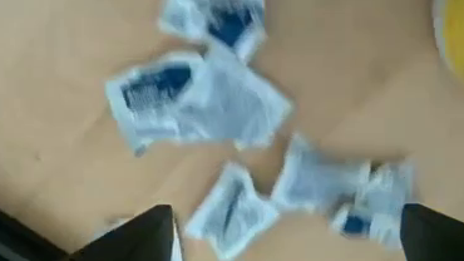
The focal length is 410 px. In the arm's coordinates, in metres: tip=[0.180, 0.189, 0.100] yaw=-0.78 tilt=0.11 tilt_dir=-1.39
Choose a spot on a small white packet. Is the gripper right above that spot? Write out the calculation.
Small white packet: at (235, 216)
Where the gripper would land: (252, 109)
Error right in the image ≈ -0.010 m
Error up in the image ≈ -0.063 m
Image right, in the arm's axes = (cos(yaw), sin(yaw)) = (cos(-0.78), sin(-0.78)) = (0.711, -0.703)
Image up, in the arm's axes = (-sin(yaw), cos(yaw)) = (0.703, 0.711)
Move = error right × image right + error up × image up = -0.010 × (0.711, -0.703) + (-0.063) × (0.703, 0.711) = (-0.051, -0.038) m
Target = tip + move = (0.180, 0.189) + (-0.051, -0.038) = (0.129, 0.151) m
Distance to move = √((-0.051)² + (-0.038)²) = 0.064 m
Lined up (within 0.02 m)? 0.064 ≥ 0.02, so no
